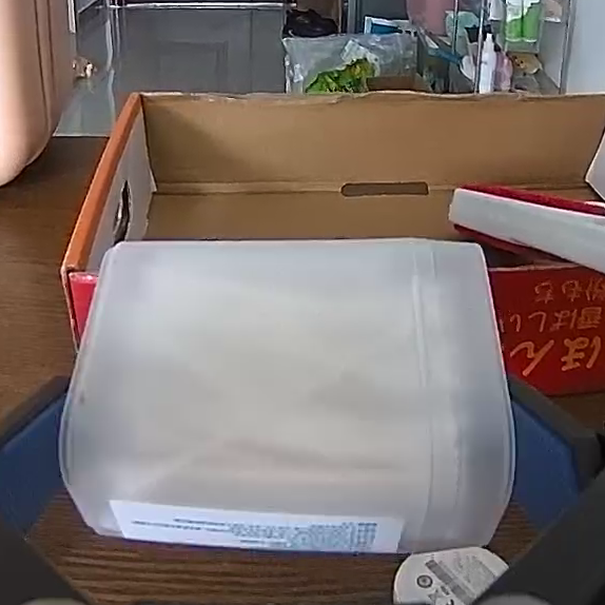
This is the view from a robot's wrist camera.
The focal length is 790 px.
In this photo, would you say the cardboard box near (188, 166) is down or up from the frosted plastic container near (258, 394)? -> up
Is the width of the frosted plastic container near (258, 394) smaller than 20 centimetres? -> yep
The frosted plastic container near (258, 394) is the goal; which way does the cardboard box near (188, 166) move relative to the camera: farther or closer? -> closer
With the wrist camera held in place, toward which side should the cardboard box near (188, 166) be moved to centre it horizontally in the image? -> right
